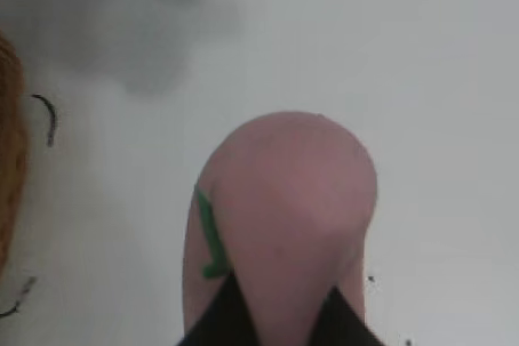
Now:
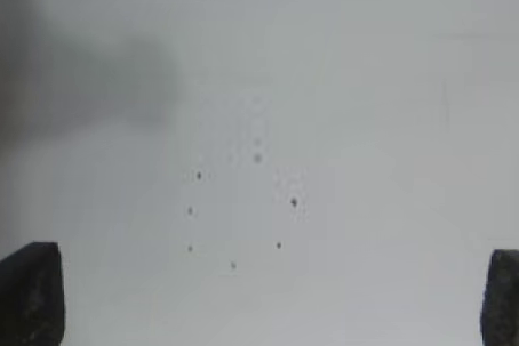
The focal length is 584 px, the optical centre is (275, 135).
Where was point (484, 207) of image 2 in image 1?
out of view
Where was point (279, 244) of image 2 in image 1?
out of view
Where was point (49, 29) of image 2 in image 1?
[144, 71]
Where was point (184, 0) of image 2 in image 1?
[308, 58]
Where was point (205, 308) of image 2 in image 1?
out of view
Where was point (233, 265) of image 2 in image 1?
out of view
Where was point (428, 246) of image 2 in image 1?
out of view
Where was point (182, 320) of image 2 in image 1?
out of view
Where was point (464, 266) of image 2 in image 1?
out of view
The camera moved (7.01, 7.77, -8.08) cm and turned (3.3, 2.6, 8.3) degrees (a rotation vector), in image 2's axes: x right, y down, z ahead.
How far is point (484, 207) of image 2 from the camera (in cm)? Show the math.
In image 1: out of view, so can't triangulate
Depth: about 44.3 cm
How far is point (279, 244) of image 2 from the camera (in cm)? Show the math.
In image 1: out of view, so can't triangulate
Depth: about 43.7 cm
